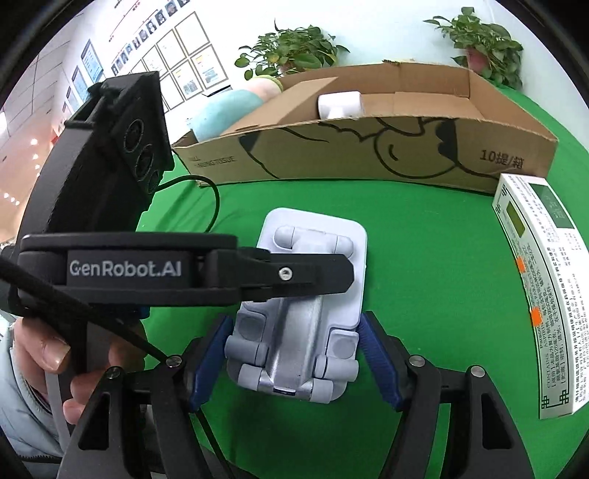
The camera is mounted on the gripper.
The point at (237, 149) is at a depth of 22.8 cm.
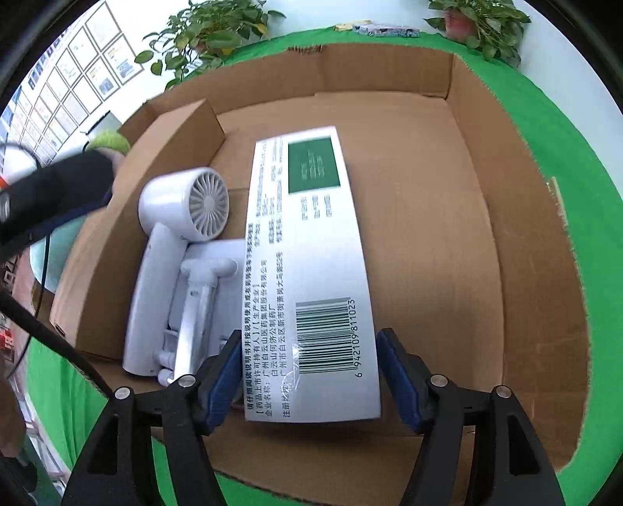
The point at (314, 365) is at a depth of 10.2 cm.
